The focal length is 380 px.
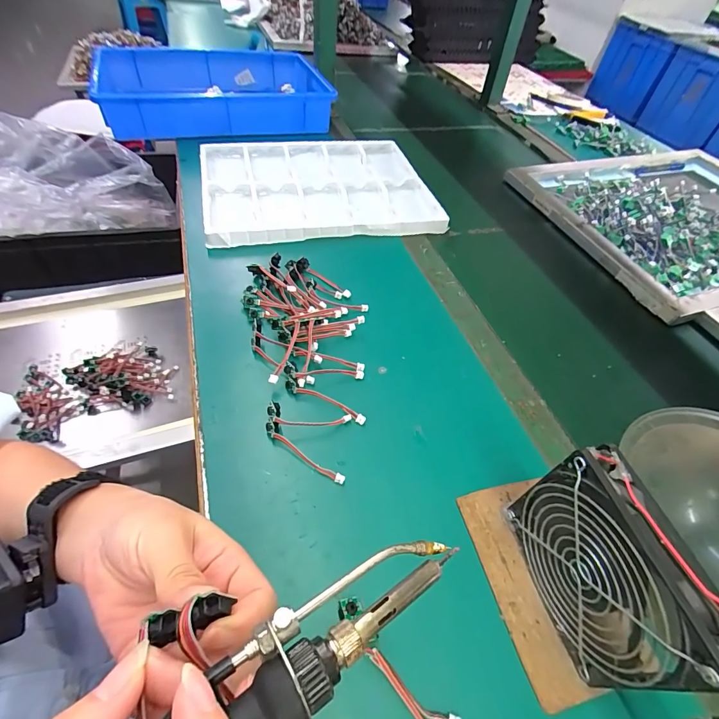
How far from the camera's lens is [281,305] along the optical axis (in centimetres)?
44.8

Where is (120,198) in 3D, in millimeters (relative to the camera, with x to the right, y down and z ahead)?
(-655, -440, 1050)

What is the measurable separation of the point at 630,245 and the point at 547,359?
0.285 m

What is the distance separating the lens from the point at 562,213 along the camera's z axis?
658 mm

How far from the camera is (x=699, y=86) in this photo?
1961 mm

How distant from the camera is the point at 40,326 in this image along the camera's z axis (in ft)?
2.452

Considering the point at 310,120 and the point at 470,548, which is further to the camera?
the point at 310,120

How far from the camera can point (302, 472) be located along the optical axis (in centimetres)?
33.5

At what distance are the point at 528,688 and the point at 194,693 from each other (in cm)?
25.1

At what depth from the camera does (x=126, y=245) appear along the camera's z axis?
0.911 metres

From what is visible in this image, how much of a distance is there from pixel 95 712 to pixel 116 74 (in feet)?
3.665

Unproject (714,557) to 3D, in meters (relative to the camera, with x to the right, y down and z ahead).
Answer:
(0.257, 0.143, 0.278)

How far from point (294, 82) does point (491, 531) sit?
38.69 inches

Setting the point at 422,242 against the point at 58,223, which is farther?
the point at 58,223

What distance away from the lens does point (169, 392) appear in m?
0.677

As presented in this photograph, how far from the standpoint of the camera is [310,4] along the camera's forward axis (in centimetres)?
129.9

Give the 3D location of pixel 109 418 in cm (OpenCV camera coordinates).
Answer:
(-42.9, 10.2, 65.8)

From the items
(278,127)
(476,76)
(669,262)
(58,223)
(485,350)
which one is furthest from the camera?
(476,76)

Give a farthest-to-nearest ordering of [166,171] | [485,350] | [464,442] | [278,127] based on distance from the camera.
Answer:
[166,171]
[278,127]
[485,350]
[464,442]

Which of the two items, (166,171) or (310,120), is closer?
(310,120)

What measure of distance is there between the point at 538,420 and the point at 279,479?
0.267 metres

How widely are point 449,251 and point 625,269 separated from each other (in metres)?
0.262

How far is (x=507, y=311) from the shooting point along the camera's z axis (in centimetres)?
53.0
